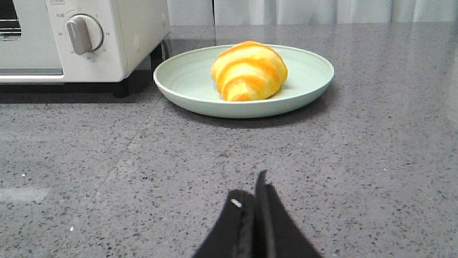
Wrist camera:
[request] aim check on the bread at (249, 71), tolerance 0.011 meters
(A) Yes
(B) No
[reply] (B)
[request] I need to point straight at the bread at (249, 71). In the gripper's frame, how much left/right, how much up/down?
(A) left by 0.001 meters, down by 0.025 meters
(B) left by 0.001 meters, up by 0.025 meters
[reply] (A)
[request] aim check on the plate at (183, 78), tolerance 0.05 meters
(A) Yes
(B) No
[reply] (B)
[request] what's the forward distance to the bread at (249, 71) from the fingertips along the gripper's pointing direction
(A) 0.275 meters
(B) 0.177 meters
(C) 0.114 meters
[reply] (A)
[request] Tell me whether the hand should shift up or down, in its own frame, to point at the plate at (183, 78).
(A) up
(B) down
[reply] (B)
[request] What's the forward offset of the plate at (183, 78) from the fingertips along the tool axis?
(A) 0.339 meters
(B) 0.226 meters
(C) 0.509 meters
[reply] (A)
